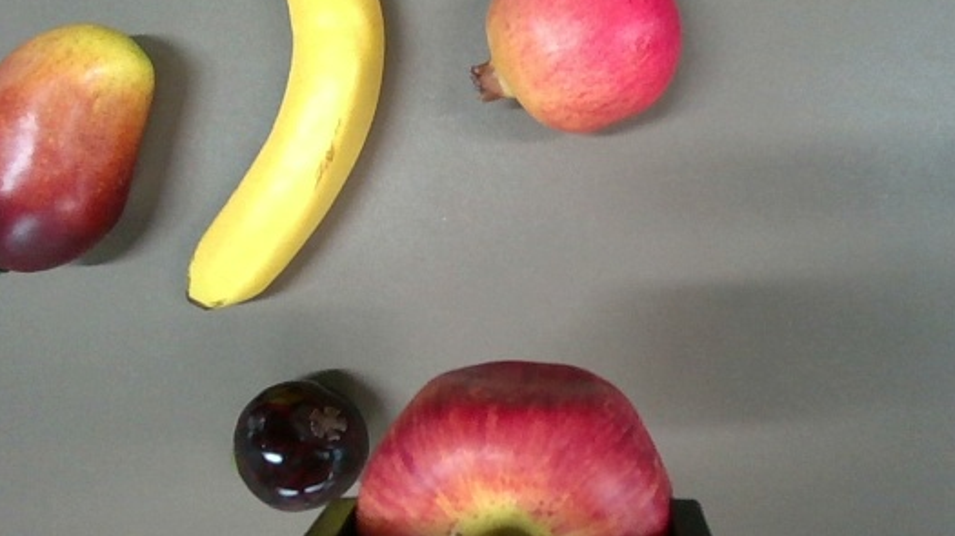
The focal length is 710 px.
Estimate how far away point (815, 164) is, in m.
0.330
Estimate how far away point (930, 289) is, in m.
0.337
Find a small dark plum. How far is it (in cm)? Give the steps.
Location: (302, 436)
Edge pixels: (301, 380), (301, 509)
Span in pixels = 509 - 380 = 129 px
Real span ≈ 5.9 cm
Depth = focal length × real span / span in pixels = 710 × 5.9 / 129 = 32.5 cm
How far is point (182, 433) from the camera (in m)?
0.372
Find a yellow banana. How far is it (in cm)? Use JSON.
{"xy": [302, 168], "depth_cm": 30.7}
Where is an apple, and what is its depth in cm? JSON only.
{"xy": [512, 500], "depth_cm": 13.3}
